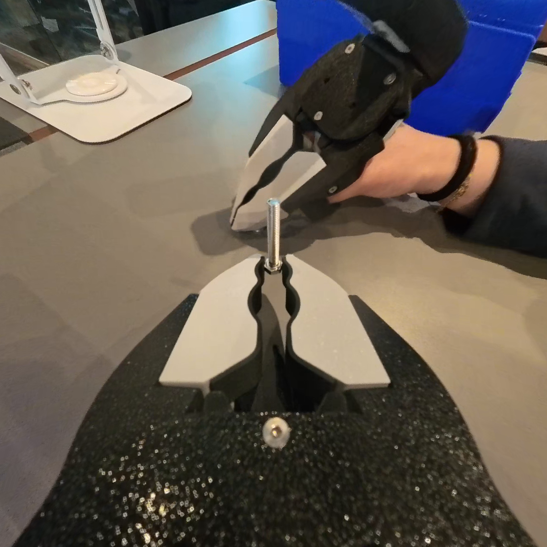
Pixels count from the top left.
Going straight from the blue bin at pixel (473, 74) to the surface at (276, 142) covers nine inches.
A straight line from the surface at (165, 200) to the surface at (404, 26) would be eight inches long.
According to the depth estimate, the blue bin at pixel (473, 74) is nine inches from the camera.
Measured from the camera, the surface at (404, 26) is four inches away.
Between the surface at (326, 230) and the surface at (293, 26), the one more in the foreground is the surface at (326, 230).
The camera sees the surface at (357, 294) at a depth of seven inches.
